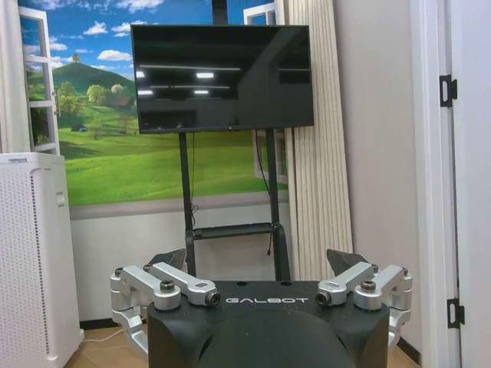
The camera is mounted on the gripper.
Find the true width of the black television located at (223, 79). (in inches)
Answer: 22.0 inches
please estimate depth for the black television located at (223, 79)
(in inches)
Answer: 64.3 inches
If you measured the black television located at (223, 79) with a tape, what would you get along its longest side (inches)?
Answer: 37.9 inches
